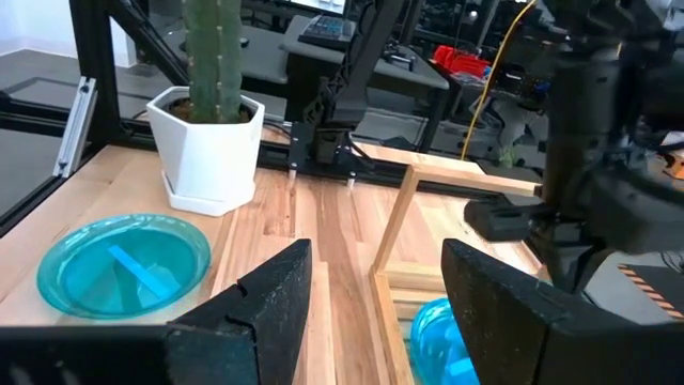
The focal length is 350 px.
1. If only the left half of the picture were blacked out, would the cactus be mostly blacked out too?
Yes
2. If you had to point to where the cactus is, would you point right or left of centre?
Left
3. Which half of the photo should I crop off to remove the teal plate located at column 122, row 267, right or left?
Left
